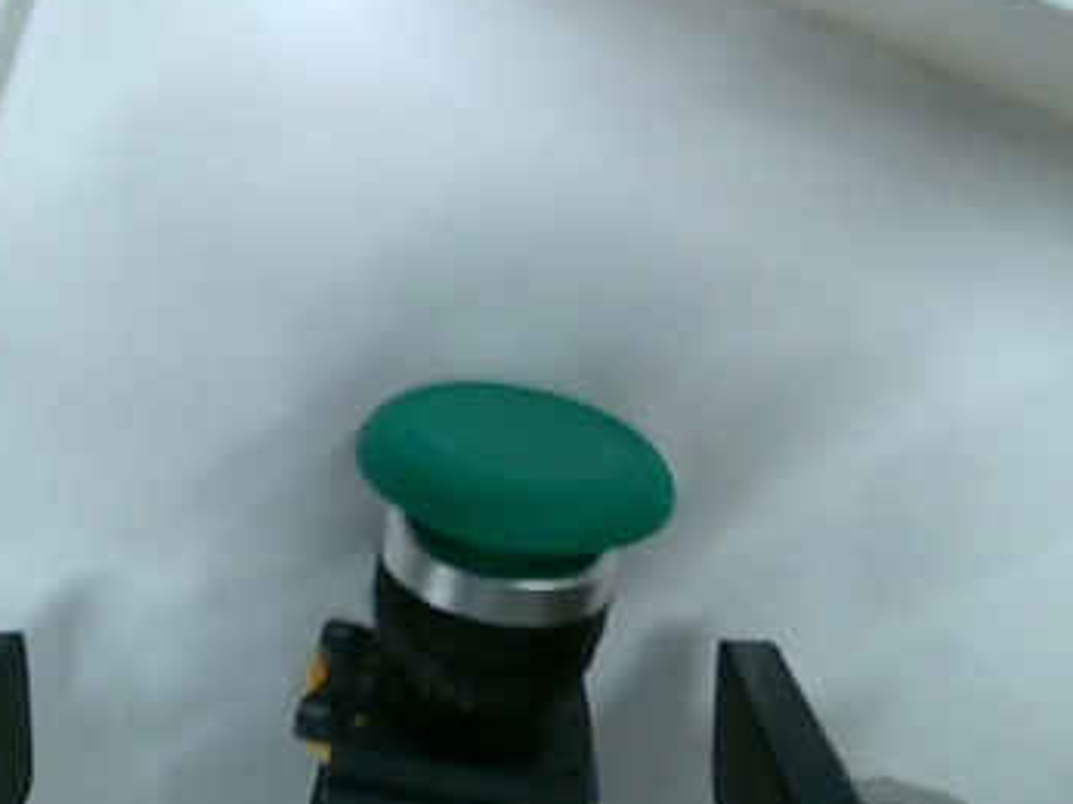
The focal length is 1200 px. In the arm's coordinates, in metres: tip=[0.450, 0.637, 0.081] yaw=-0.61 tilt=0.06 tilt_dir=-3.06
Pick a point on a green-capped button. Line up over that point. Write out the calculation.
Green-capped button: at (511, 480)
Where the gripper would land: (383, 672)
Gap right in the picture ~ 0.017 m
Gap up in the picture ~ 0.033 m
Picture right, in the arm's axes = (cos(yaw), sin(yaw)) = (cos(-0.61), sin(-0.61)) = (0.820, -0.573)
Picture up, in the arm's axes = (-sin(yaw), cos(yaw)) = (0.573, 0.820)
Move = gap right * picture right + gap up * picture up = 0.017 * (0.820, -0.573) + 0.033 * (0.573, 0.820) = (0.033, 0.017) m
Target = tip + move = (0.450, 0.637) + (0.033, 0.017) = (0.483, 0.654) m
Length of the move = sqrt(0.033**2 + 0.017**2) = 0.037 m
Lined up already (within 0.02 m)? 0.037 >= 0.02, so no
